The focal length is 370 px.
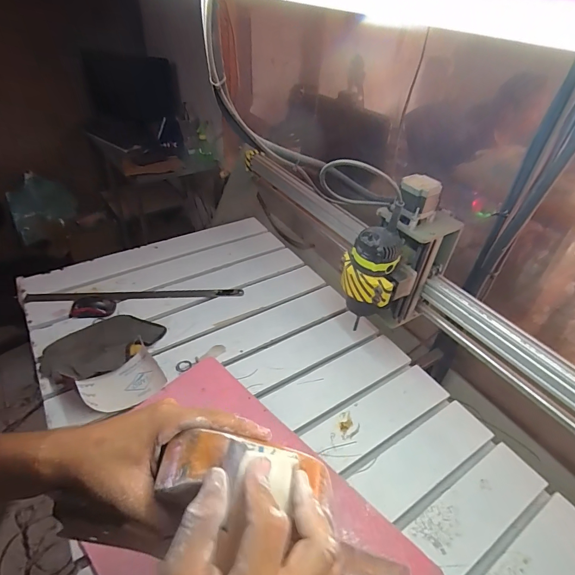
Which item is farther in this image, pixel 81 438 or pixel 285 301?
pixel 285 301

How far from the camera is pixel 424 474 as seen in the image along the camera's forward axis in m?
0.639

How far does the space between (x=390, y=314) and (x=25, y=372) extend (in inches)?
66.11

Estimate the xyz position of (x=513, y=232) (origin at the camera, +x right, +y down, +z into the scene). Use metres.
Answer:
(0.412, -0.101, 0.671)

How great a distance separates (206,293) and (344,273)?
1.347 ft

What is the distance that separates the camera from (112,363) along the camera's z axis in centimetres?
73.4

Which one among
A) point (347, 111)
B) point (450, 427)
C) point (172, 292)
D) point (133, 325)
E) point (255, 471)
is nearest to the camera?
point (255, 471)

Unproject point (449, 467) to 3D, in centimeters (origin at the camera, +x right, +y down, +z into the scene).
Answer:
(28.6, 31.7, 65.1)

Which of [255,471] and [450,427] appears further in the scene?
[450,427]

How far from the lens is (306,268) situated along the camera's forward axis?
1047mm

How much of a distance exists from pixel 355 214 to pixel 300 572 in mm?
874

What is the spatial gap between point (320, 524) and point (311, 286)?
0.779 metres

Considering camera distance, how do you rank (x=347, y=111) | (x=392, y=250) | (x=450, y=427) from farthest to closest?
(x=347, y=111), (x=450, y=427), (x=392, y=250)

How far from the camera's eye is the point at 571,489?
31.22 inches

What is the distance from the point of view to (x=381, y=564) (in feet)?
1.569

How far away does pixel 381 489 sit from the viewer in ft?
2.018

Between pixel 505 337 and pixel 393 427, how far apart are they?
0.855 feet

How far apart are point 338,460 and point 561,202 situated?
73.4 cm

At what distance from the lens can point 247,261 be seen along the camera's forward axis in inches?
41.82

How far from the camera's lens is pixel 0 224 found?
64.14 inches

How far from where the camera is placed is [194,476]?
25.7cm

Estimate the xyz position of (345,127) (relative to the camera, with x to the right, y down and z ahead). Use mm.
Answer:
(256, -699, 1606)

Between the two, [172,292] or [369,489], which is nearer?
[369,489]
